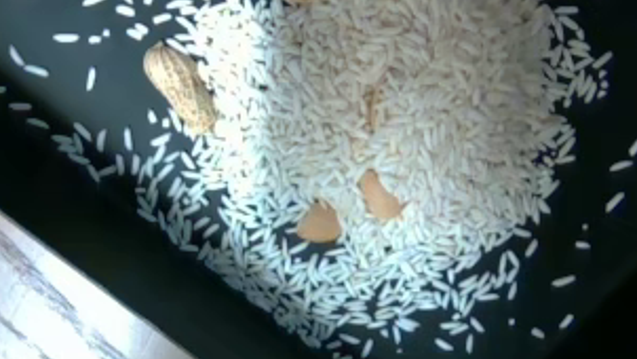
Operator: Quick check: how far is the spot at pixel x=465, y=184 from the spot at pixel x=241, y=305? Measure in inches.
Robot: Around 3in.
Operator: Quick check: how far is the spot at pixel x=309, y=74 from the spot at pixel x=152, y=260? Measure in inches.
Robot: Around 3in.
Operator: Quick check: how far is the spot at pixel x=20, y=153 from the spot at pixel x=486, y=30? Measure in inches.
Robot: Around 5in.
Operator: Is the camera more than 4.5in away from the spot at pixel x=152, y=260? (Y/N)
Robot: Y
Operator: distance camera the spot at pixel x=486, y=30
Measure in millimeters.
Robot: About 202mm from the camera.
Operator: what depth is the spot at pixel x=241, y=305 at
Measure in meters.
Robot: It's 0.21m away.
